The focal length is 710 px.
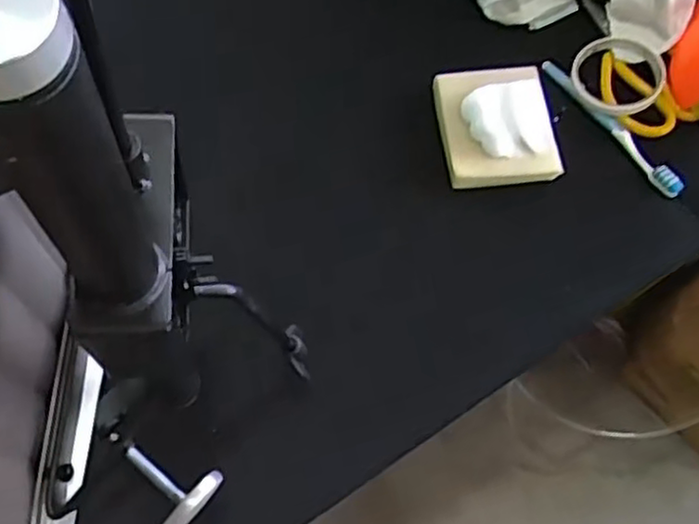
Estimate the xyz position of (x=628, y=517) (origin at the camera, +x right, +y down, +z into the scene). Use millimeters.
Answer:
(508, 469, 1308)

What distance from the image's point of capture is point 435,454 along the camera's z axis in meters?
1.262

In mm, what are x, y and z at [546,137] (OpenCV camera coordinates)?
(184, -116, 691)

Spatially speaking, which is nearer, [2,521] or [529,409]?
[2,521]

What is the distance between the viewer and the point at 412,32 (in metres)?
0.826

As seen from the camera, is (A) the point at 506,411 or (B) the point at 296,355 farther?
(A) the point at 506,411

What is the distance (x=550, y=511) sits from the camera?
50.61 inches

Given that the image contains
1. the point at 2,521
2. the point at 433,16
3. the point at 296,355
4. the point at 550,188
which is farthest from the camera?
the point at 433,16

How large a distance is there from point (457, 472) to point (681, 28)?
2.704 ft

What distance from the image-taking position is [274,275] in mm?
832

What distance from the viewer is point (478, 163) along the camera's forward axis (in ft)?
2.238

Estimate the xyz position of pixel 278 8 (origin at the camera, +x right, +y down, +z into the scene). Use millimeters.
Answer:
(-87, -299, 859)

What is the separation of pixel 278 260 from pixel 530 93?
33.2cm

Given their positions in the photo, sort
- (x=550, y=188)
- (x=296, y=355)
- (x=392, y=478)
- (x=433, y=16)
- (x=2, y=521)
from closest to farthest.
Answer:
(x=2, y=521) → (x=296, y=355) → (x=550, y=188) → (x=433, y=16) → (x=392, y=478)

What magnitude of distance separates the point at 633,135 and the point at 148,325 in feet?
1.873

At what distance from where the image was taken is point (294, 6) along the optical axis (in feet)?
2.807

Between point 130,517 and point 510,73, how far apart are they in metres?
0.533

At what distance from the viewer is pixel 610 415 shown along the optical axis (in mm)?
1391

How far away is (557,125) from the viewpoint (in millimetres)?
708

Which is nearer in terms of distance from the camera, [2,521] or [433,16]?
[2,521]

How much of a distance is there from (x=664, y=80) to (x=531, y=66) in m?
0.126

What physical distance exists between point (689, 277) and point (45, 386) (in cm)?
100.3

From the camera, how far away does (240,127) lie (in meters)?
0.874
